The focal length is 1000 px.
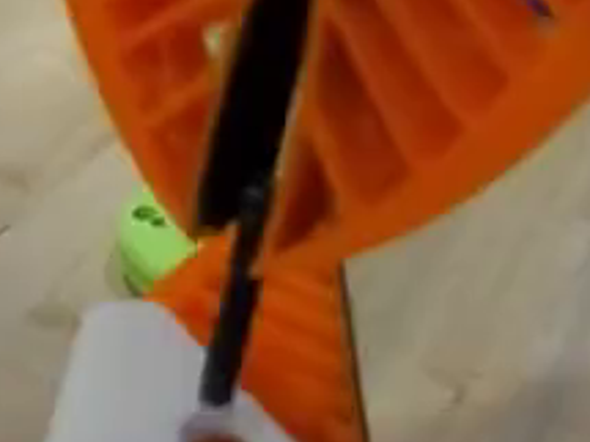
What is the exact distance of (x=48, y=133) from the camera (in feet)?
1.67

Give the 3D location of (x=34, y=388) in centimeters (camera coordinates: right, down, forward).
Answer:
(-9.5, 6.1, 37.4)

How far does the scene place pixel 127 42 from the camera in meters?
0.15

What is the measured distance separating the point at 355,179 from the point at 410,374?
0.26 meters

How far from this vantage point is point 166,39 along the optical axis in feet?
0.48

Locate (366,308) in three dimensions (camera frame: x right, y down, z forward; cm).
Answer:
(3.0, 3.6, 41.4)

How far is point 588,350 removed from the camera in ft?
1.31

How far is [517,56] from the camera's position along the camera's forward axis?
0.12 m

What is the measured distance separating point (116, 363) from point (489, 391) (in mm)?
279

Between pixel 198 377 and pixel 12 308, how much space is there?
28.9 centimetres

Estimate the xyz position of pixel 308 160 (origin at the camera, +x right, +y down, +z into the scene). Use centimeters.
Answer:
(0.2, -0.8, 13.8)

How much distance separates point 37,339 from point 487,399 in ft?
0.57

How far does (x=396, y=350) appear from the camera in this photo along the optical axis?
39.6cm

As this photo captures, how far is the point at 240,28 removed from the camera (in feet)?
0.44

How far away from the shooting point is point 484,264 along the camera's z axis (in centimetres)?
43.9

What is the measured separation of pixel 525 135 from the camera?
12.1 centimetres
